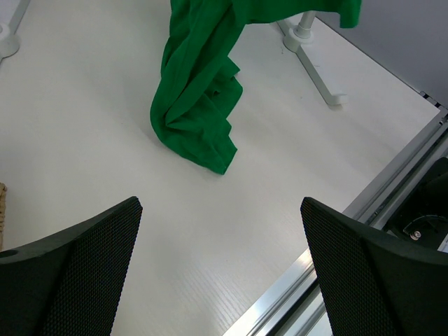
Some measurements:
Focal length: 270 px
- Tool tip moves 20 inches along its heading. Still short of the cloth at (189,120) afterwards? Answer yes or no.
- no
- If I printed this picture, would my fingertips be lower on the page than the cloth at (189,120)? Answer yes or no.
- Yes.
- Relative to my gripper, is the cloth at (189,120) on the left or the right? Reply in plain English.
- The cloth at (189,120) lies to the gripper's left.
